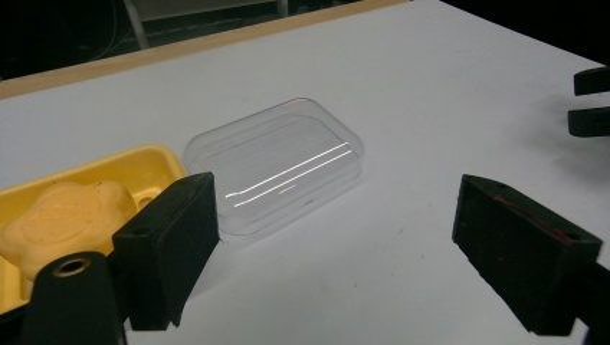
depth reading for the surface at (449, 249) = 29.5 centimeters.
